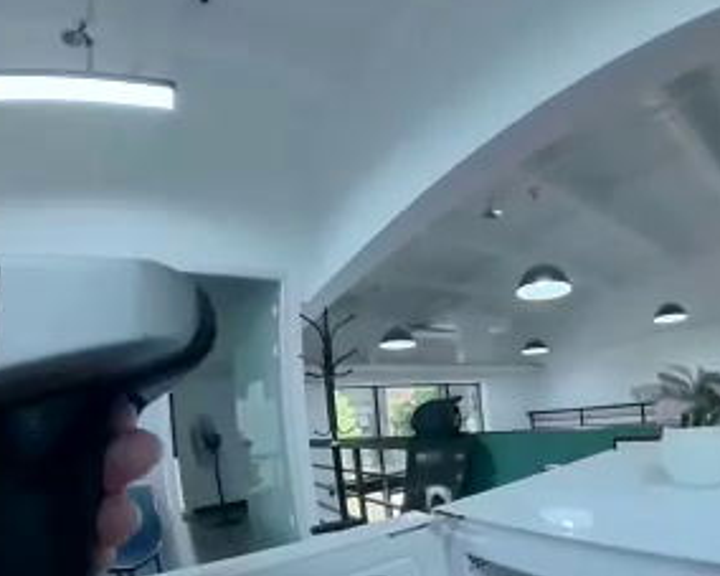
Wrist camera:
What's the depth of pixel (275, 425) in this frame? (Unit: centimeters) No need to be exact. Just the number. 323
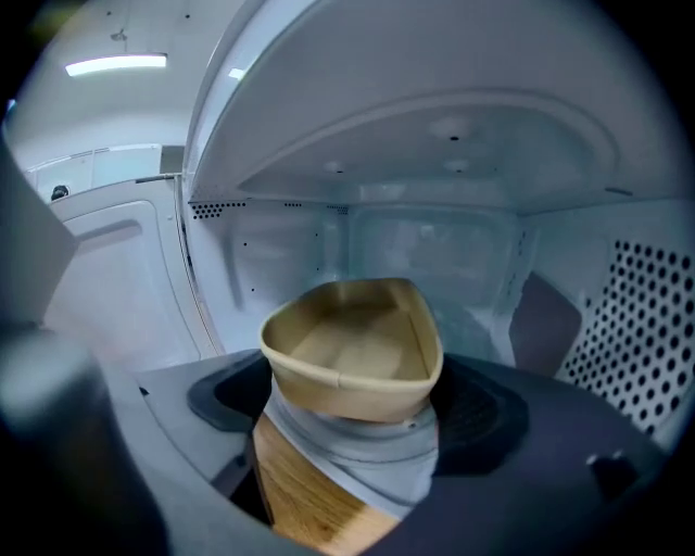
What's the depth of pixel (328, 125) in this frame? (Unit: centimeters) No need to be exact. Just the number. 10
